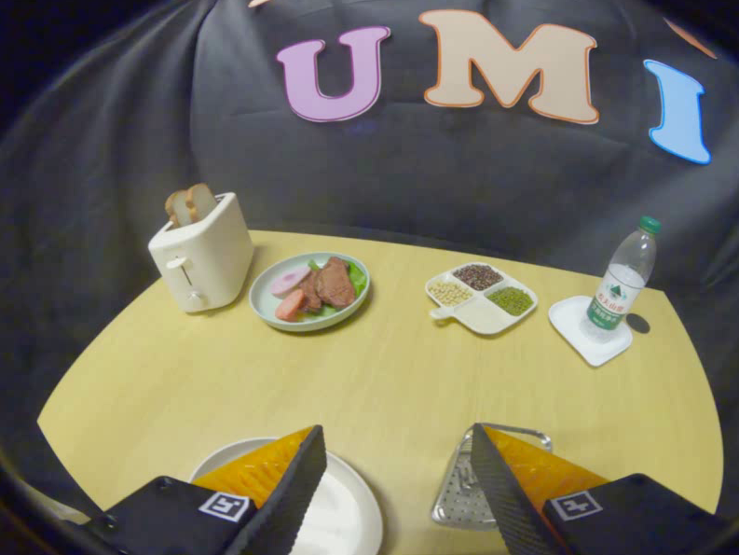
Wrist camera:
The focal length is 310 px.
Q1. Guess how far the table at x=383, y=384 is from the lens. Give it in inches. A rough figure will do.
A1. 14in

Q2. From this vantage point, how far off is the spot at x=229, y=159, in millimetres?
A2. 777mm

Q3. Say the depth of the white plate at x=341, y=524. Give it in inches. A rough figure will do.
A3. 8in

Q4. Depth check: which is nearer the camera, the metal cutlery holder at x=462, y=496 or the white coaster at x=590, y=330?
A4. The metal cutlery holder

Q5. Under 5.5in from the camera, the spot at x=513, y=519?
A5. Yes

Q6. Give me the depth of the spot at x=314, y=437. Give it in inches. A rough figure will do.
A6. 5in

